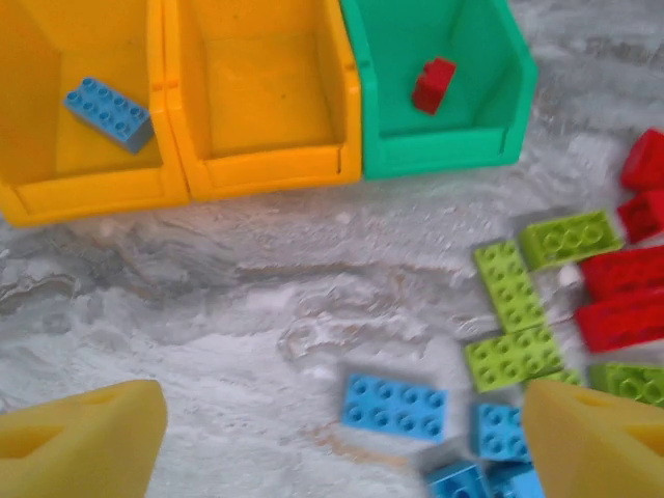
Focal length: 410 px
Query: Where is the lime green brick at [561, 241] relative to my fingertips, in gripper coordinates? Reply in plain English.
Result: The gripper should go 16.0 centimetres right, 5.0 centimetres down and 20.2 centimetres forward.
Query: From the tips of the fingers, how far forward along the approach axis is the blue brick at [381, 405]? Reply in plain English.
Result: Roughly 11.9 centimetres ahead of the tips.
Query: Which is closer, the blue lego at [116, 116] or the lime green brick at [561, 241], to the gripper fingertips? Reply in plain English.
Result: Looks like the lime green brick.
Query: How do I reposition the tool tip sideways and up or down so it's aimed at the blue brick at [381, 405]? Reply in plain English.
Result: I'd say 2.5 centimetres right and 12.5 centimetres down.
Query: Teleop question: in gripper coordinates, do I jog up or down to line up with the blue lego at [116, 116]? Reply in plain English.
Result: In the gripper frame, pointing straight at the blue lego at [116, 116] requires the gripper to move up.
